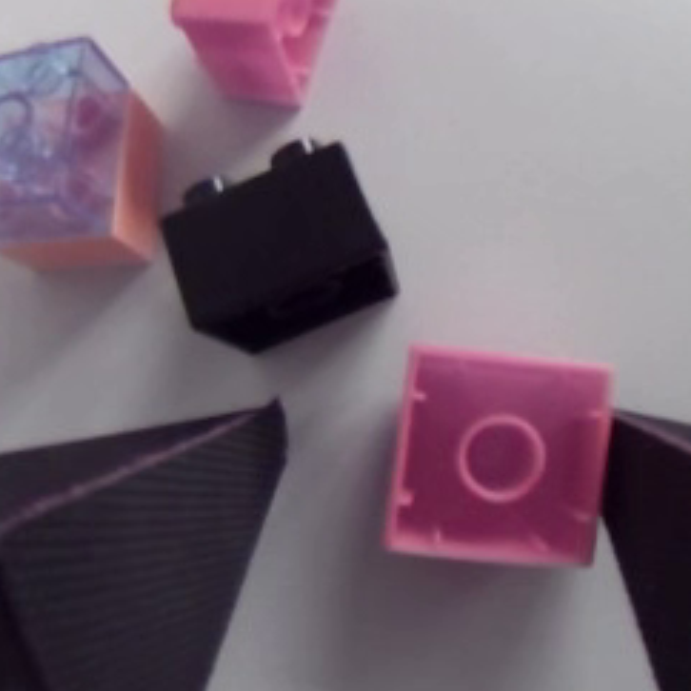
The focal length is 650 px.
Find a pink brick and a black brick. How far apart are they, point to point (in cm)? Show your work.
Pink brick: at (503, 449), depth ≈ 9.4 cm
Black brick: at (284, 241), depth ≈ 9.3 cm
Difference across the image ≈ 4.5 cm
Depth difference = 9.4 − 9.3 = 0.1 cm
Distance = √(difference across the image² + depth difference²) = √(4.5² + 0.1²) = 4.5 cm
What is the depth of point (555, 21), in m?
0.14
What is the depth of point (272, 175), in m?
0.10
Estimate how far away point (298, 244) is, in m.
0.09
